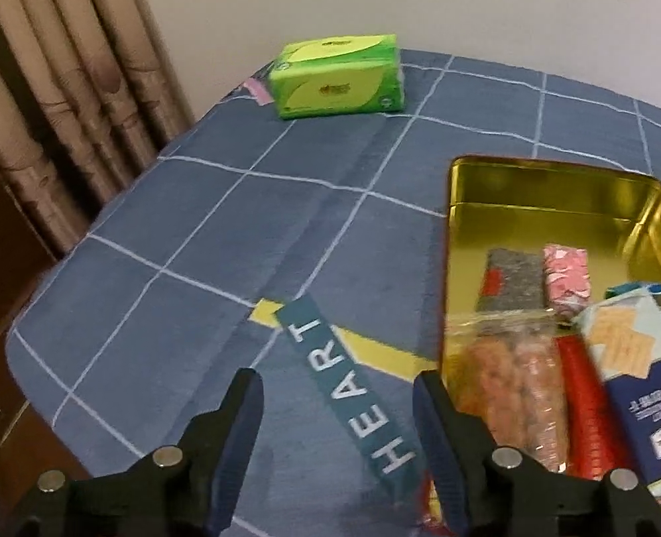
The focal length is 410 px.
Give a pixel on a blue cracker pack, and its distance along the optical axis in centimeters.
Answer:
(654, 396), 14.2 centimeters

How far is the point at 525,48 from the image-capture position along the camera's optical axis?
0.42 metres

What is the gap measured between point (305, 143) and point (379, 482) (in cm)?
31.1

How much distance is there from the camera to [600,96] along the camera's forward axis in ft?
1.26

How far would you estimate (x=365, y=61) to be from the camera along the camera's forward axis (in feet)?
1.19

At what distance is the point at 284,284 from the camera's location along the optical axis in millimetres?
281

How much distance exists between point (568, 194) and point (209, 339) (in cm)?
28.2

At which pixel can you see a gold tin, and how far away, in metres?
[556, 189], 0.268 metres

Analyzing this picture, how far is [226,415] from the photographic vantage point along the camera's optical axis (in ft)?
0.30

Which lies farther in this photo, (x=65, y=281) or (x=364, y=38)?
(x=364, y=38)

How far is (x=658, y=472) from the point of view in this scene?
117 mm

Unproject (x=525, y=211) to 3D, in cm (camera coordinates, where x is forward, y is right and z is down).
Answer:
(28.7, 15.0, -4.4)

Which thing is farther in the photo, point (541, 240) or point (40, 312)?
point (40, 312)

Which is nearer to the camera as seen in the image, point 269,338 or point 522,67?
point 269,338

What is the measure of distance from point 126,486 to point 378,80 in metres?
0.39

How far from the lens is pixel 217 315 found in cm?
27.4

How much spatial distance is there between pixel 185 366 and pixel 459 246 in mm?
204

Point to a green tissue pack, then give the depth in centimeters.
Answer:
[336, 84], 38.2 centimeters

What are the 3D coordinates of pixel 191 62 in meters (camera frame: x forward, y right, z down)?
(0.728, -0.287, -0.424)

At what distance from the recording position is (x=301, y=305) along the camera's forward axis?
267 millimetres
